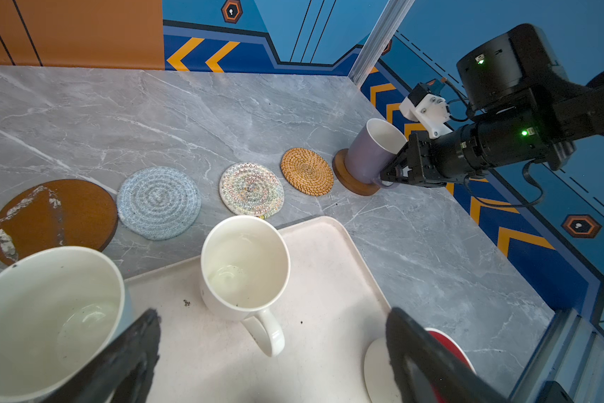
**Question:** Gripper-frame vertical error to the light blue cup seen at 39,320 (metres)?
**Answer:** Down by 0.092 m

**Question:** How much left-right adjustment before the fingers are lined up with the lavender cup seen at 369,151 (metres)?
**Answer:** Right by 0.173 m

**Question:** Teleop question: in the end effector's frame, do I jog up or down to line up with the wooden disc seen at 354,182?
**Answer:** Down

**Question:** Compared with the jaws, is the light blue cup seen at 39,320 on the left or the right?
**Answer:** Left

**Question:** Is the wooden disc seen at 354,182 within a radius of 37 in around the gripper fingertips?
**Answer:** Yep

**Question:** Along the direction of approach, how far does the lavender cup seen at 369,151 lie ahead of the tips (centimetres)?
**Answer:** About 33.5 cm

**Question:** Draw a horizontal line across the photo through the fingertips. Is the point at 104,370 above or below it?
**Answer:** Below

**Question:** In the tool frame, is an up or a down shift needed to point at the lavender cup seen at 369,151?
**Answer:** Down

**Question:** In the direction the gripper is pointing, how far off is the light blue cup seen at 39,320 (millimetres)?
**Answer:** About 70 mm

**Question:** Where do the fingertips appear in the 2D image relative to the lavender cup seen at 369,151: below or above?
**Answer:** Below

